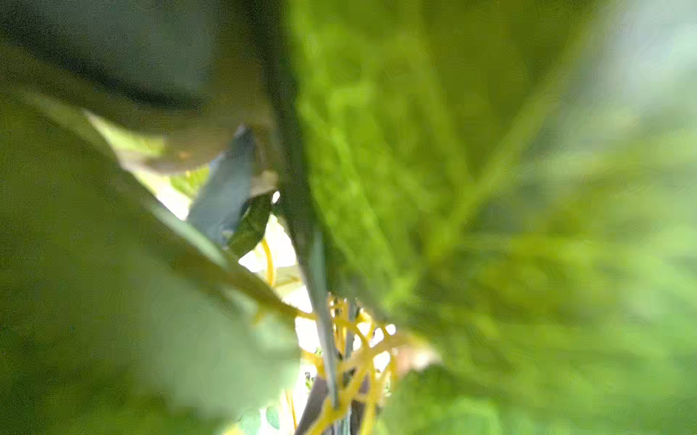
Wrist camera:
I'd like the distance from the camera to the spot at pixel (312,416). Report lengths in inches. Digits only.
2.5
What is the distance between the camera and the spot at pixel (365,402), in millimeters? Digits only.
67
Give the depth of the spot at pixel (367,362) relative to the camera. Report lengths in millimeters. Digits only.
88
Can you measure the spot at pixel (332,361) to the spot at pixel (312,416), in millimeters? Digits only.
25
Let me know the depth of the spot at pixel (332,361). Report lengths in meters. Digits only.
0.087
